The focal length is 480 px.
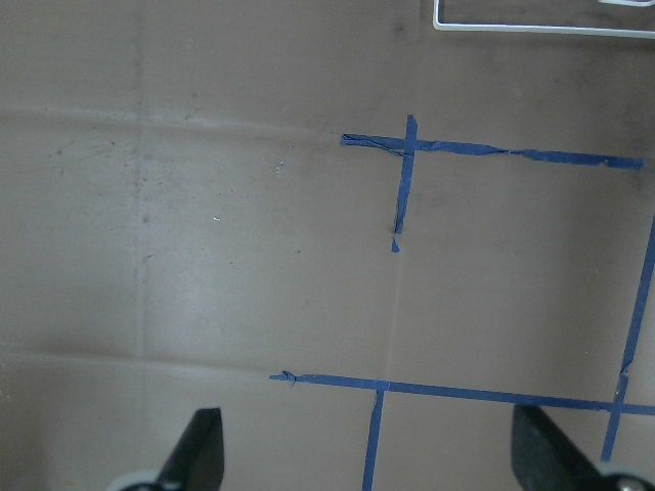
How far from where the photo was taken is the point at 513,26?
41.6 centimetres

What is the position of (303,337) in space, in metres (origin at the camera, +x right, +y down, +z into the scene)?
(-0.026, 0.093, 0.481)

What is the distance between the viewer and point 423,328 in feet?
1.56

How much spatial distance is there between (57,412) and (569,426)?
0.54 meters

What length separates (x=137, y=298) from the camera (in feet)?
1.57

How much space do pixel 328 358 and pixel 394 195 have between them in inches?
6.97

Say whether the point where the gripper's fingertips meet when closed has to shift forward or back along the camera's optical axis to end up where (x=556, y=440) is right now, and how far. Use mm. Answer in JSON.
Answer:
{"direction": "back", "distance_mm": 39}

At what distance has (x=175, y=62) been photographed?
43.5 centimetres

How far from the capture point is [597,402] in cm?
48.2

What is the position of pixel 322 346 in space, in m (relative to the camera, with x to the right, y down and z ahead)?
(-0.007, 0.102, 0.482)

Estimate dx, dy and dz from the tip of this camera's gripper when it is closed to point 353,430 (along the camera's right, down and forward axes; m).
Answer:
(0.013, 0.136, 0.338)

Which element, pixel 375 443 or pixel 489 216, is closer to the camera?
pixel 489 216

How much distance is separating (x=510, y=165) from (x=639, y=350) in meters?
0.23

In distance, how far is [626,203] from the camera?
17.47 inches

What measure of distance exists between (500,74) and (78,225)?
16.70 inches

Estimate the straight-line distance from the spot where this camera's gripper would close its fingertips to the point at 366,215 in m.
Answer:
0.31

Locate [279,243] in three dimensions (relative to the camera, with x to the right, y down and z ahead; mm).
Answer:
(-48, -2, 463)

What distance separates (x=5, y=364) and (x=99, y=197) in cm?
21.2

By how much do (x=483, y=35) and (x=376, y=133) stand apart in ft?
0.41

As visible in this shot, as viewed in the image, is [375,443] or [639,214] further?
[375,443]

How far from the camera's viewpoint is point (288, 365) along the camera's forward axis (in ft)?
1.60

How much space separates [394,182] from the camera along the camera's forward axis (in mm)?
448

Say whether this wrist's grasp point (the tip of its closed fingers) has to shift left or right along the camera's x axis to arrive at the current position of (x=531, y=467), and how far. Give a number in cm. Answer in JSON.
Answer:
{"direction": "right", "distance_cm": 4.4}

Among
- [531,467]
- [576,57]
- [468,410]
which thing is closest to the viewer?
[531,467]

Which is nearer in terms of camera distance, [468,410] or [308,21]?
[308,21]

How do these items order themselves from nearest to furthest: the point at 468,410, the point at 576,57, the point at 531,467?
the point at 531,467, the point at 576,57, the point at 468,410

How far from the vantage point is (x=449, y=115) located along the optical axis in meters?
0.43
